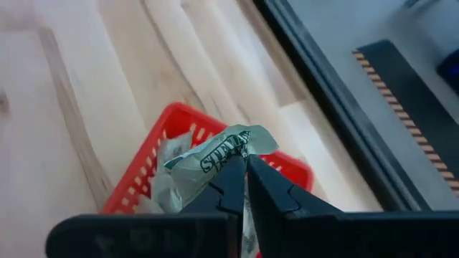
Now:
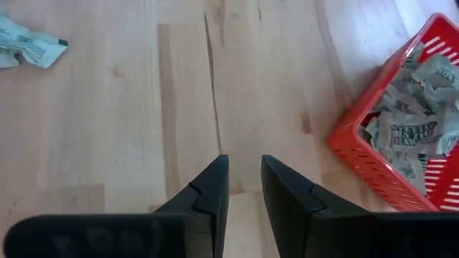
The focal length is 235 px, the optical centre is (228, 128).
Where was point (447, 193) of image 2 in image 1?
out of view
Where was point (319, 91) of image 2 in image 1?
hidden
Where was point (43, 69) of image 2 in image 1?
out of view
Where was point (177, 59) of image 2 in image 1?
out of view
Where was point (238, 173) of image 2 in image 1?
out of view
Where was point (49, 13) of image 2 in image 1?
out of view
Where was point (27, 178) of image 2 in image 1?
out of view
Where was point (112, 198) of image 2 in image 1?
out of view
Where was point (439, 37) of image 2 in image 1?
[194, 125]
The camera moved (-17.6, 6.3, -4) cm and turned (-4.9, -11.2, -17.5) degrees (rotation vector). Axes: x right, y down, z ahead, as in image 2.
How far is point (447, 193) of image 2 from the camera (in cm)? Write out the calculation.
Match in image 1: out of view, so can't triangulate
Depth by eye ≈ 18.6 cm
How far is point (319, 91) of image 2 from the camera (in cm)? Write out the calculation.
Match in image 1: hidden, so can't triangulate
Depth by eye ≈ 22.3 cm
